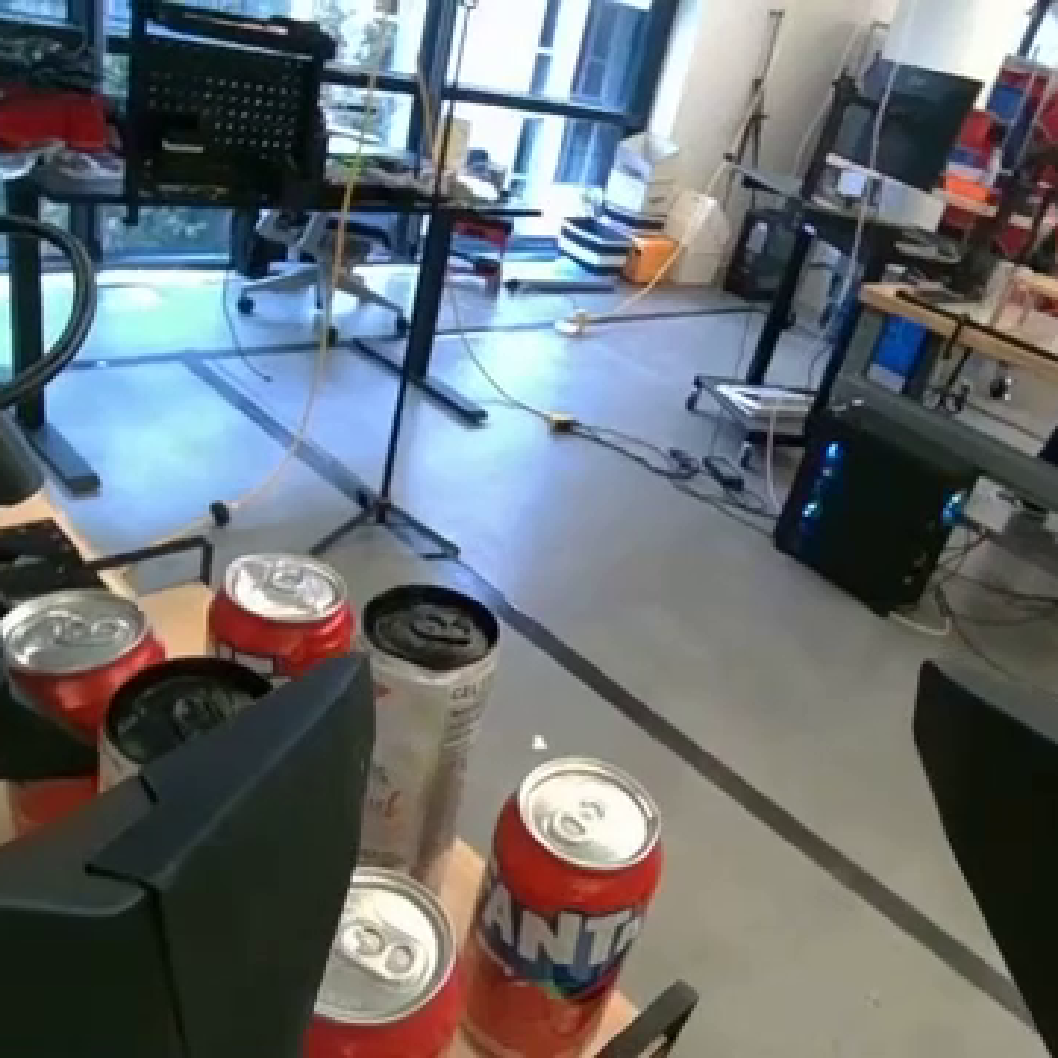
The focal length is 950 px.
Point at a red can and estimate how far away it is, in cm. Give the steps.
Pixel: (577, 862)
Endpoints: (482, 893), (639, 931)
Apparent span = sqrt((639 - 482)^2 + (931 - 893)^2) = 162 px
True span: about 6.0 cm
Distance from the camera = focal length * true span / apparent span = 950 * 6.0 / 162 = 35.2 cm
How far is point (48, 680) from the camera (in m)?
0.350
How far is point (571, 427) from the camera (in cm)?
365.1
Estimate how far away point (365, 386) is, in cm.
351.1
